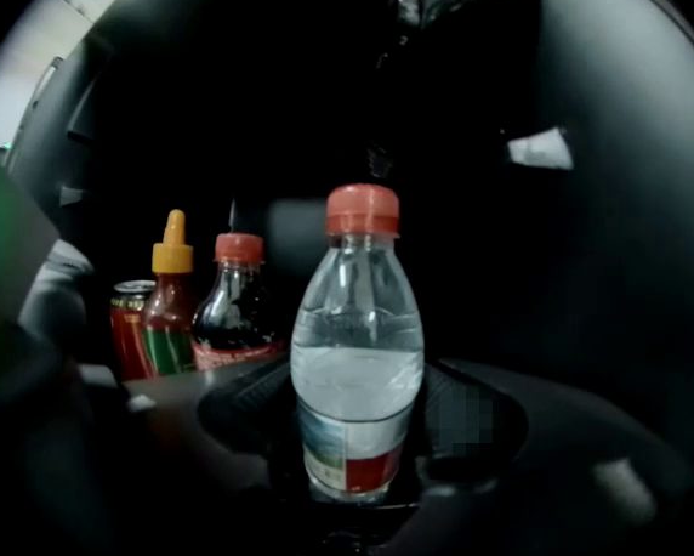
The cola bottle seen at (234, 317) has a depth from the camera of 96 mm.
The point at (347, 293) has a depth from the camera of 72 mm.
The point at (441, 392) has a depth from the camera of 64 mm.
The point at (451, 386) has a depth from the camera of 62 mm.
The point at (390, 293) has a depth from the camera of 71 mm.
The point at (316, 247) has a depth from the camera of 294 mm.
